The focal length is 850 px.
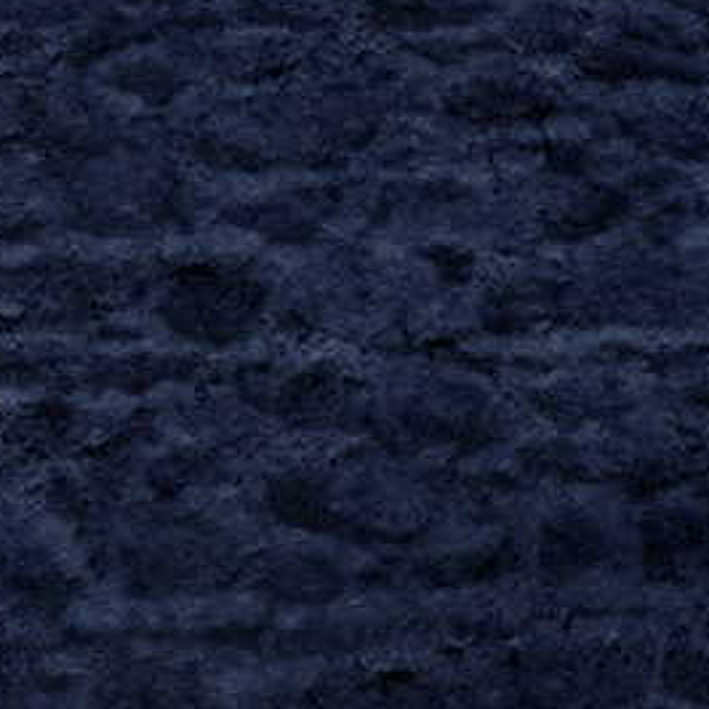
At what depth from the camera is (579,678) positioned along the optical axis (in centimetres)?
220

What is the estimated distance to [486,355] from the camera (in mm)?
2140

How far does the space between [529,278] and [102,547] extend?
3.86 ft

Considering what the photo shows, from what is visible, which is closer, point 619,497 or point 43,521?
point 43,521

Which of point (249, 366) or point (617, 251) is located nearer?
point (249, 366)

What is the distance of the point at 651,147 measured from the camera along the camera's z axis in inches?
86.7

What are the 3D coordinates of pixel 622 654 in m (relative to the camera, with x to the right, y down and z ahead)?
(0.61, 0.65, 2.21)

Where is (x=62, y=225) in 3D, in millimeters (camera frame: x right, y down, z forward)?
(-698, -313, 1983)

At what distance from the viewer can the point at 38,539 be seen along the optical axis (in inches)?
78.7

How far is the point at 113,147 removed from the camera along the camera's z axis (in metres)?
2.00

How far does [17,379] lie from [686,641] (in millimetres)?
1662

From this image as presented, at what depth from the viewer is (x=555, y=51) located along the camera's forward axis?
2.16m

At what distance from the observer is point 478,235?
2135 millimetres

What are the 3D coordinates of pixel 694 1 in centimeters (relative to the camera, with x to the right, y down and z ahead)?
(93, -96, 222)

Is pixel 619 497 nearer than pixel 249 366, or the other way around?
pixel 249 366

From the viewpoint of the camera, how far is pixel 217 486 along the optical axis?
206 cm

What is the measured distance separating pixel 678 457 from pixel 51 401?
1497mm

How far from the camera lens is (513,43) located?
2.15 meters

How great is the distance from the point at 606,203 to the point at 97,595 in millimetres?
1521

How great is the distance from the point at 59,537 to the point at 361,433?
71 centimetres

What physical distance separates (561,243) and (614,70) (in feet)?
1.62
